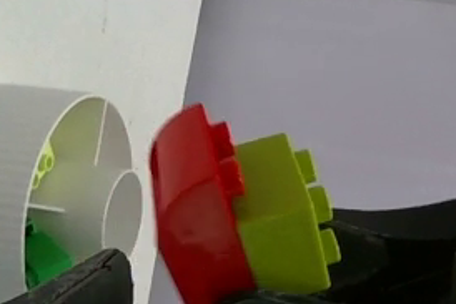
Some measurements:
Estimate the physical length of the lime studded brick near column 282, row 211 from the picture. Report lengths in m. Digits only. 0.042
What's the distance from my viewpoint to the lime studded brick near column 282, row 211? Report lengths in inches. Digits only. 6.2
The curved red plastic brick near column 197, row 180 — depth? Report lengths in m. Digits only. 0.152
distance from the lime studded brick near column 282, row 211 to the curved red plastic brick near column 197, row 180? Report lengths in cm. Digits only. 2.2
